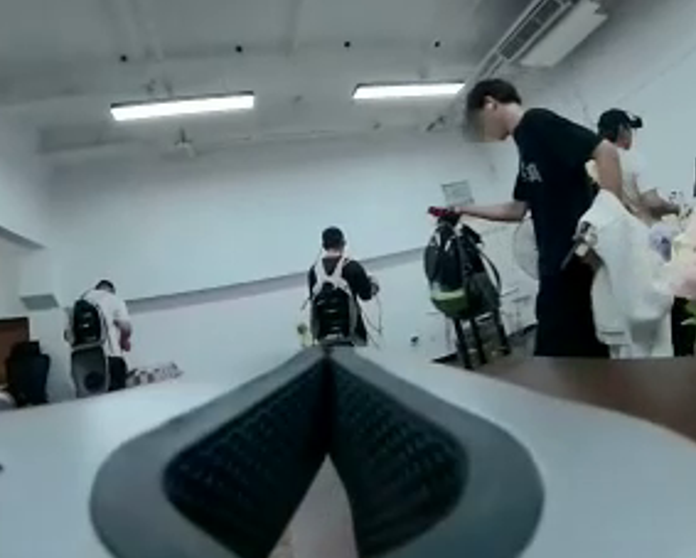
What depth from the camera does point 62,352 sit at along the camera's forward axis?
3.32 meters

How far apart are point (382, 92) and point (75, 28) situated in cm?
263.3

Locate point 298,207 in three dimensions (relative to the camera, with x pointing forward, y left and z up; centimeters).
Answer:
(408.2, 55.0, 77.5)

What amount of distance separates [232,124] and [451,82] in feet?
7.71

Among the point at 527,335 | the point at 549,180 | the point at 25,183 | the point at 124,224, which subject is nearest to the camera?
the point at 549,180

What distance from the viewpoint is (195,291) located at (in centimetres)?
378.4

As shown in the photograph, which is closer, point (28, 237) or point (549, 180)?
point (549, 180)

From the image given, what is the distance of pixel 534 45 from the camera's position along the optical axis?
2.71 meters

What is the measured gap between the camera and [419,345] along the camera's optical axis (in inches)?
170.17

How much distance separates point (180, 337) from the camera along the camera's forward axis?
12.332 ft

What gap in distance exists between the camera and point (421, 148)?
14.751 ft

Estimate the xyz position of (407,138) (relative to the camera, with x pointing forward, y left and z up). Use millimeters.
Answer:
(4460, -771, 1744)

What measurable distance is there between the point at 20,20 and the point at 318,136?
124.04 inches

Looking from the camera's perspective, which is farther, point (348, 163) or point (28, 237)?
point (348, 163)

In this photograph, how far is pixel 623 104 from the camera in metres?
2.71

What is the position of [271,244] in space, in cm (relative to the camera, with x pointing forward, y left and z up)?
(399.2, 82.0, 35.0)

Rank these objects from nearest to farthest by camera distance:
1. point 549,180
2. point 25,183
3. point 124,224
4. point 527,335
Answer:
point 549,180 → point 25,183 → point 124,224 → point 527,335

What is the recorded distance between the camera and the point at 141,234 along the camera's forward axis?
365.6 cm

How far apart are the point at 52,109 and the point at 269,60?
2209 millimetres

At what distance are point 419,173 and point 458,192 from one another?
579 mm

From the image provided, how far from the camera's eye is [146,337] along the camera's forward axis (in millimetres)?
3674

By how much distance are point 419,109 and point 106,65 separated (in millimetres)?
3507

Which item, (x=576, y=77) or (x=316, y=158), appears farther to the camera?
(x=316, y=158)
